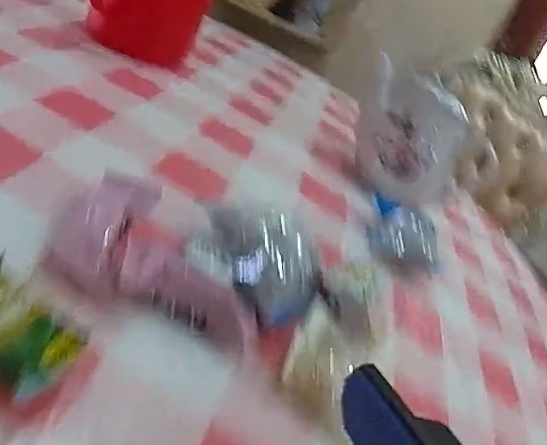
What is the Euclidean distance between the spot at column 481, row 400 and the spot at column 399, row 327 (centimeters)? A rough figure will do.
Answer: Straight line: 10 cm.
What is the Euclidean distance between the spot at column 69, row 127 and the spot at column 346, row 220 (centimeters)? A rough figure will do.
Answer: Straight line: 27 cm.
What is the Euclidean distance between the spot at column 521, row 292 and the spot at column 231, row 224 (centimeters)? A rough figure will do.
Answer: Straight line: 53 cm.
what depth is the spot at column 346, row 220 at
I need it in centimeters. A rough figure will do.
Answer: About 48 cm.
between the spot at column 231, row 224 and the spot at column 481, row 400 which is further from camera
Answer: The spot at column 481, row 400 is farther.
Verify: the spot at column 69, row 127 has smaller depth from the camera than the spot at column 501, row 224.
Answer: Yes
